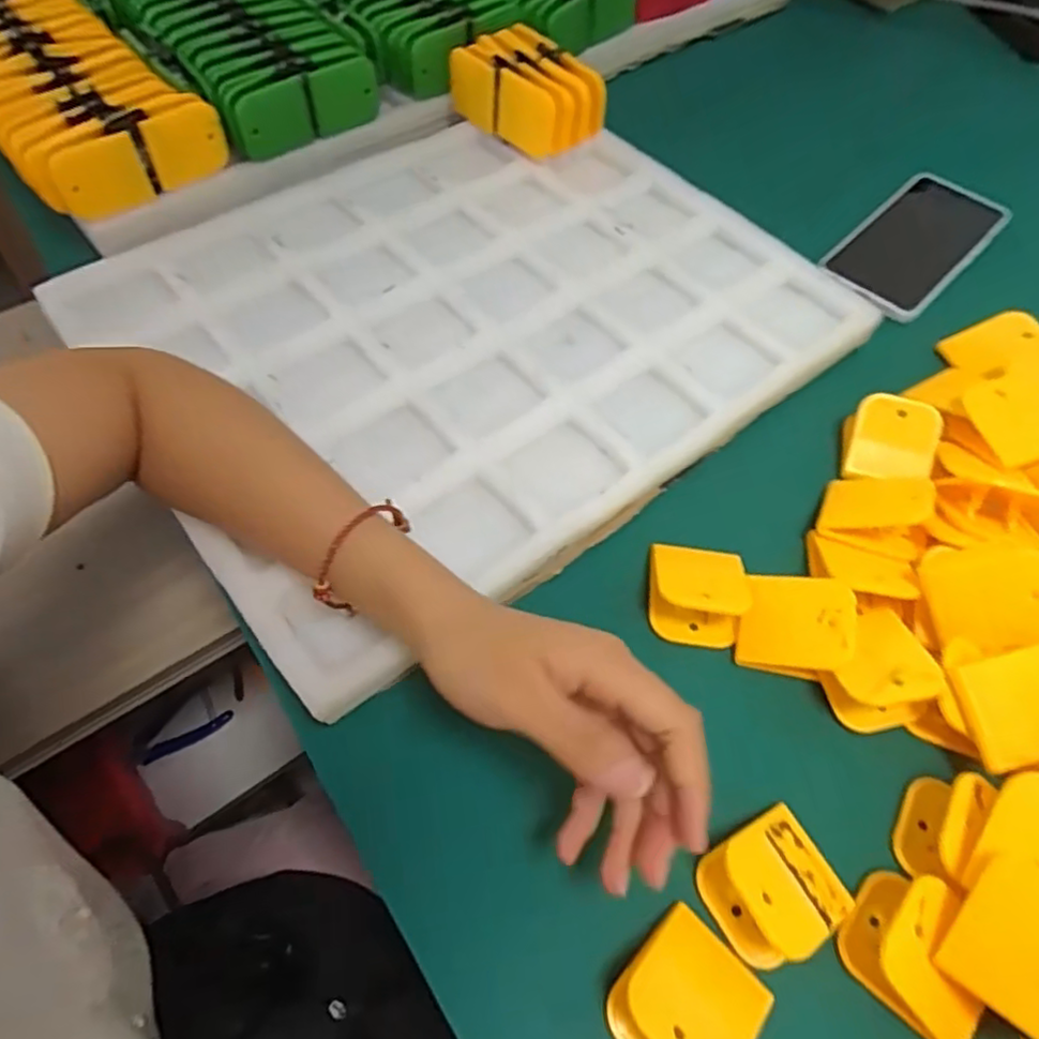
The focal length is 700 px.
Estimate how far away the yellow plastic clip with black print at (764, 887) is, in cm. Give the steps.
Endpoints: (728, 836), (814, 955)
Actual span ~ 6.2 cm
Span in pixels = sqrt((814 - 728)**2 + (955 - 836)**2) = 147 px
Distance from the camera = focal length * actual span / span in pixels = 700 * 6.2 / 147 = 29.5 cm
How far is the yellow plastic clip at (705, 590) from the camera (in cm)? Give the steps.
Endpoints: (699, 549), (699, 648)
Actual span ~ 5.2 cm
Span in pixels = 648 - 549 = 99 px
Distance from the camera = focal length * actual span / span in pixels = 700 * 5.2 / 99 = 36.8 cm
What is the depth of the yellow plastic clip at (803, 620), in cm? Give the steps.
Endpoints: (737, 627), (856, 626)
Actual span ~ 6.1 cm
Span in pixels = sqrt((856 - 737)**2 + (627 - 626)**2) = 119 px
Distance from the camera = focal length * actual span / span in pixels = 700 * 6.1 / 119 = 35.9 cm
